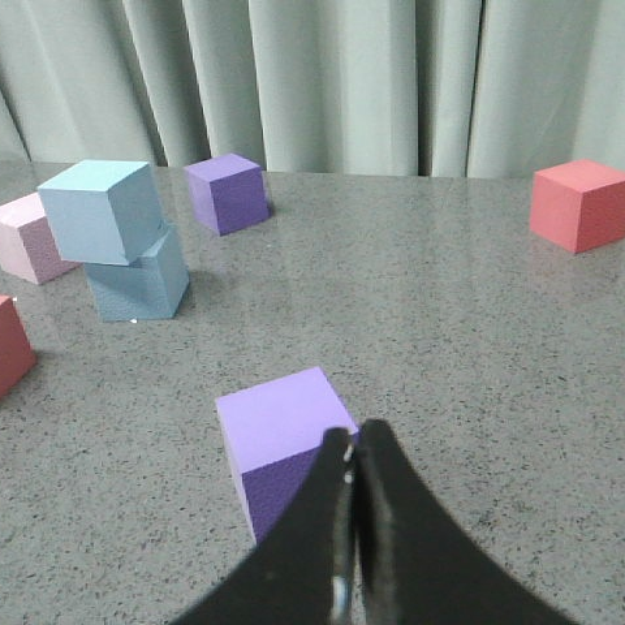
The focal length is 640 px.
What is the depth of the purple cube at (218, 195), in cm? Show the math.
Real size ≈ 7.9 cm
Edge pixels: (191, 202), (264, 185)
Apparent size = √((264 − 191)² + (202 − 185)²) = 75 px
Depth = focal length × real size / apparent size = 640 × 7.9 / 75 = 67.4 cm
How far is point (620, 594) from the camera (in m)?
0.30
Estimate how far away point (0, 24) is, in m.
0.83
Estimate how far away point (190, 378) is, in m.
0.46
